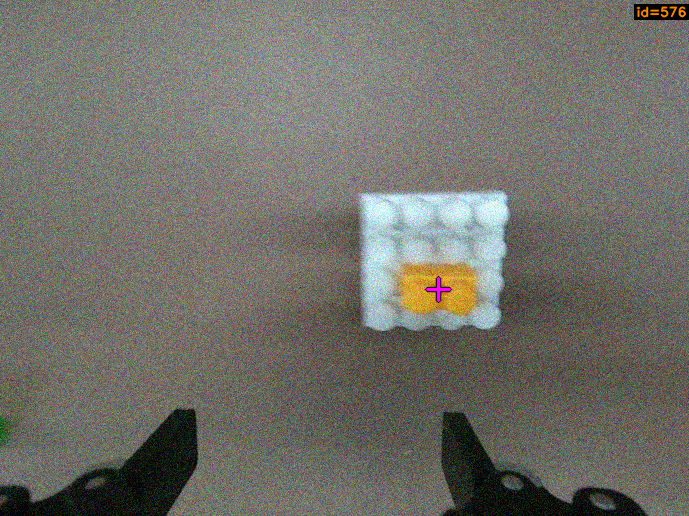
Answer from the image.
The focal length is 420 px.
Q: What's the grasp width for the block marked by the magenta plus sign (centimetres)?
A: 4.2
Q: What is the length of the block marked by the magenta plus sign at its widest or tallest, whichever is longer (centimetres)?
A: 6.7
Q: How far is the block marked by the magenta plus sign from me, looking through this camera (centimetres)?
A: 35.6
